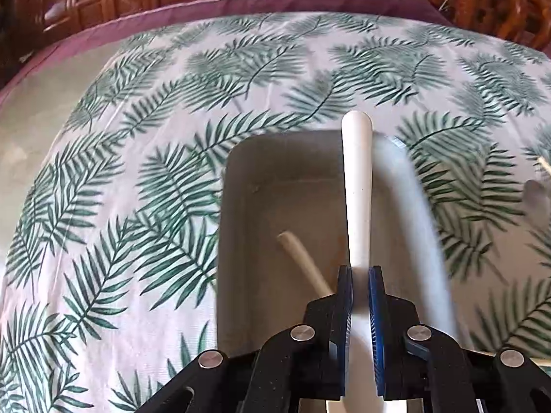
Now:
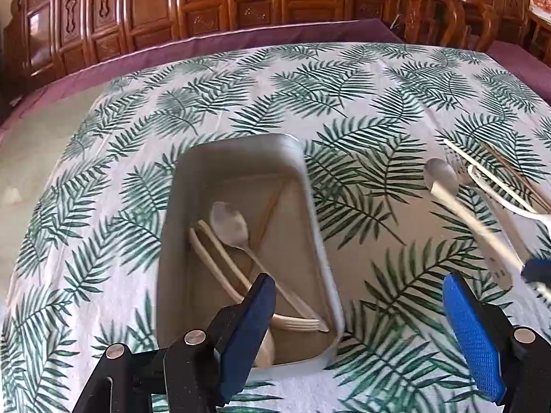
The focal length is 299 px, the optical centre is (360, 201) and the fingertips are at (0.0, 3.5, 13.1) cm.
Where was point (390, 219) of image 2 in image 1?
[491, 251]
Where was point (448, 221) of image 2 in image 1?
[544, 256]
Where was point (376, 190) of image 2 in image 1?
[473, 213]
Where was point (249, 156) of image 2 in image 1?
[324, 154]
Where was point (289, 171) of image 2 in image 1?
[379, 179]
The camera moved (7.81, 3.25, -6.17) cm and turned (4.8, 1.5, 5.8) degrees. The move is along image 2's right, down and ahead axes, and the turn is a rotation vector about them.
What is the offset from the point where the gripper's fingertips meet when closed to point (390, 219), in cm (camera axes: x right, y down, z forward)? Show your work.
Match in image 1: (491, 251)
Lens distortion: too large to triangulate
Depth ≈ 28.9 cm
Right of the camera = (x - centre x) · depth / focal length = (390 - 360) · 28.9 / 299 = 2.9 cm
Down from the camera = (y - centre y) · depth / focal length = (219 - 201) · 28.9 / 299 = 1.7 cm
From the fingertips = (right, down, depth) - fingertips = (2.9, 1.7, 28.9) - (0.0, 3.5, 13.1) = (2.9, -1.8, 15.8) cm
Between the fingers? no
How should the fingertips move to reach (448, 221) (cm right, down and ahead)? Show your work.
Match in image 1: (544, 256)
Lens distortion: too large to triangulate
Depth ≈ 29.5 cm
Right of the camera ≈ 9.0 cm
Down from the camera ≈ 2.1 cm
From the fingertips = (right, down, depth) - fingertips = (9.0, 2.1, 29.5) - (0.0, 3.5, 13.1) = (9.0, -1.4, 16.4) cm
Between the fingers? no
